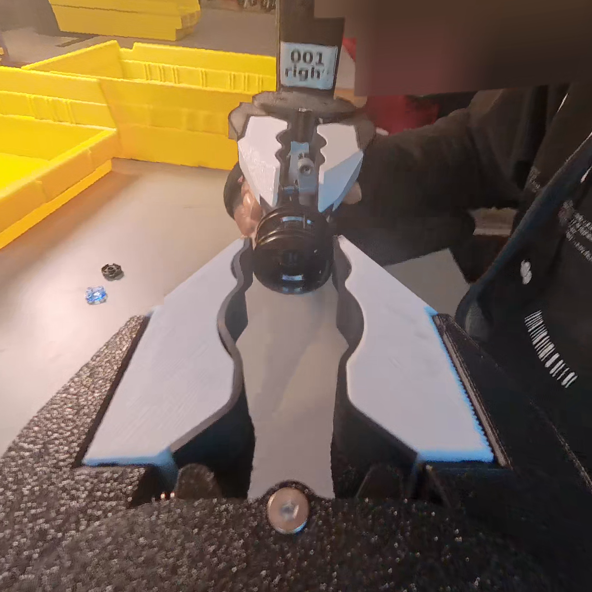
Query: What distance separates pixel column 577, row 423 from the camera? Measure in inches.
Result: 7in, roughly.
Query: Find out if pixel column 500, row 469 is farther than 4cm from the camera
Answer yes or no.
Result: yes
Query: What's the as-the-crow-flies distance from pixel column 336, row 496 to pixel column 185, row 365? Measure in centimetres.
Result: roughly 16cm
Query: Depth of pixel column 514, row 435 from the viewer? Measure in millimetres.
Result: About 67mm.
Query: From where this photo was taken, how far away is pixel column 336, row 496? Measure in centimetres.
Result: About 20cm from the camera.
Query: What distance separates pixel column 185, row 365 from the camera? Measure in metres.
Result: It's 0.08m away.
